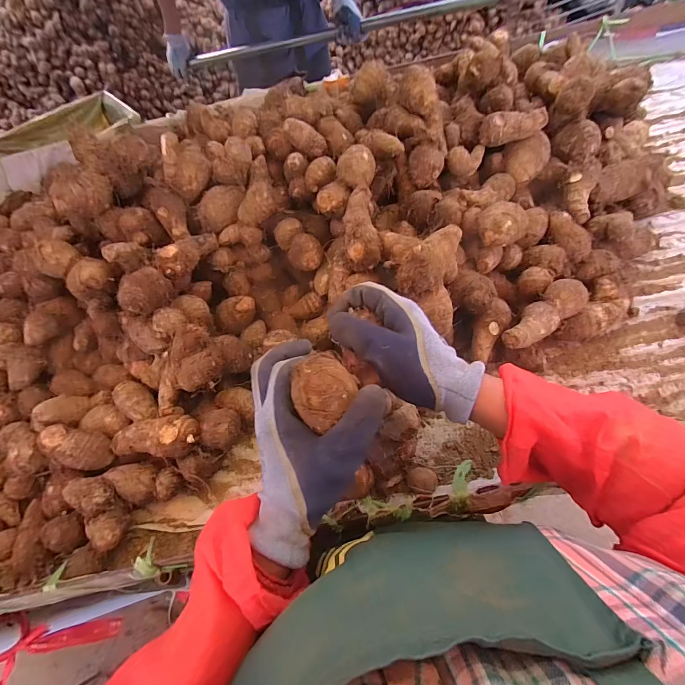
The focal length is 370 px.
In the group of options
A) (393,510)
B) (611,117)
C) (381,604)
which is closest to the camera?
(381,604)

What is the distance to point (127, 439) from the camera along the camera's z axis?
1.358ft

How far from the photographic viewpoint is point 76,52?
188.7 cm

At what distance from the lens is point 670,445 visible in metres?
0.262

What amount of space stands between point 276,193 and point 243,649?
51.9 cm

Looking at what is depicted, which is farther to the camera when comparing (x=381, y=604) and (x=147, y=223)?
(x=147, y=223)

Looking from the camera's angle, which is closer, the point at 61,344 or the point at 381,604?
the point at 381,604

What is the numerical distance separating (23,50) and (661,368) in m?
2.867

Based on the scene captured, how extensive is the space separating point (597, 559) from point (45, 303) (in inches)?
28.39

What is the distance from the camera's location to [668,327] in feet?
1.625

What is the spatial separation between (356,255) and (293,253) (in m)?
0.106

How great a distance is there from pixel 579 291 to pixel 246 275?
43.0 cm

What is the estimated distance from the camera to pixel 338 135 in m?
0.521

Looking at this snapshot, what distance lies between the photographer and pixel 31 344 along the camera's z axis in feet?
1.593

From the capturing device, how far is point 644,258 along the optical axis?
0.565 meters

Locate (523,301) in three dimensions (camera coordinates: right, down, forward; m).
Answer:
(0.252, -0.056, 0.512)

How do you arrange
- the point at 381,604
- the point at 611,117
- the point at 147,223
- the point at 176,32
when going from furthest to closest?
the point at 176,32
the point at 611,117
the point at 147,223
the point at 381,604

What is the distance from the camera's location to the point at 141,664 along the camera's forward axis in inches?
9.96

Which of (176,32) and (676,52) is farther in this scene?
(176,32)

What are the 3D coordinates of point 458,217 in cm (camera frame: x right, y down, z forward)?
(14.9, -16.0, 47.0)

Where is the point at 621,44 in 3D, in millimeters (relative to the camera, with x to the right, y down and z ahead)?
(634, -677, 835)

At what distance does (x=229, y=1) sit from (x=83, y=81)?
1.217 m

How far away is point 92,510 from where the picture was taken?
38.0cm
